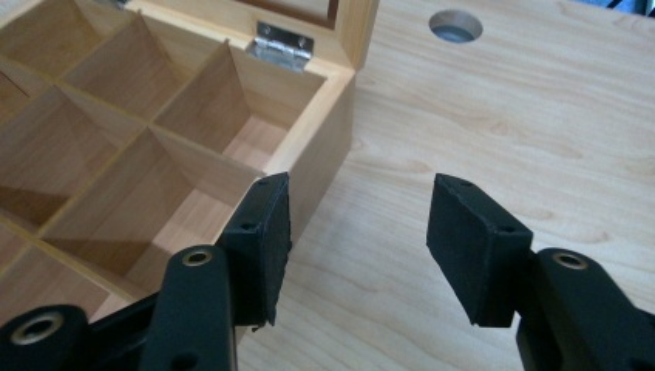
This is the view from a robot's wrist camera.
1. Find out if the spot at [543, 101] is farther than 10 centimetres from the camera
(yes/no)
yes
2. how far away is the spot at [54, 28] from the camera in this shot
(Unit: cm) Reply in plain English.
The spot at [54, 28] lies at roughly 23.6 centimetres from the camera.
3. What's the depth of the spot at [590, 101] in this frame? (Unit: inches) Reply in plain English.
Seen from the camera, the spot at [590, 101] lies at a depth of 10.5 inches.
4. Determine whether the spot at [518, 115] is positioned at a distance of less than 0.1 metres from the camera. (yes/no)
no
